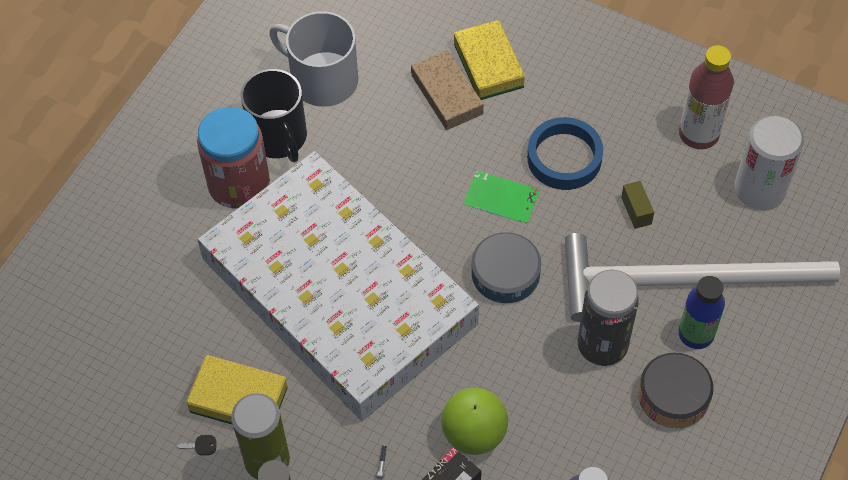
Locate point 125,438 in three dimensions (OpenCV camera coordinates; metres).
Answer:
(-0.350, 0.233, 1.842)

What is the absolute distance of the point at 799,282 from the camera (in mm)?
1927

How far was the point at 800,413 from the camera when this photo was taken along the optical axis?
1848mm

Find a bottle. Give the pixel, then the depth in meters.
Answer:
(707,100), 1.944 meters

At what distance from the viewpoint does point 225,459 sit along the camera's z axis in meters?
1.828

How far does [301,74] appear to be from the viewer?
6.657 ft

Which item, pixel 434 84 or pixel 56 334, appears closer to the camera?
pixel 56 334

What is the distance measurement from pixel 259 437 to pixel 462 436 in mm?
234

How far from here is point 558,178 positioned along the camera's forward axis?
1988 mm

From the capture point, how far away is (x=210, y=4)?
85.28 inches

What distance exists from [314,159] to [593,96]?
1.272 feet

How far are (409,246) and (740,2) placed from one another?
1.347 meters

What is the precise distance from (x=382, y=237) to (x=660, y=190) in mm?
369

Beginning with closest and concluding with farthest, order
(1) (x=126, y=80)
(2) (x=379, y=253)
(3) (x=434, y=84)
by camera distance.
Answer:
1. (2) (x=379, y=253)
2. (3) (x=434, y=84)
3. (1) (x=126, y=80)

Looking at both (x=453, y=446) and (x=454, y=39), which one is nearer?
(x=453, y=446)

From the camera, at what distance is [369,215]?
1.931 meters

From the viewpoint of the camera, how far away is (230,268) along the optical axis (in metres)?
1.896

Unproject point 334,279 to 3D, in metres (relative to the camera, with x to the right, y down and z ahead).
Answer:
(-0.107, 0.047, 1.886)

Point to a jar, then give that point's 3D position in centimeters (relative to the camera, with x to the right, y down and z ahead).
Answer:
(608, 317), at (20.8, 8.7, 177.4)
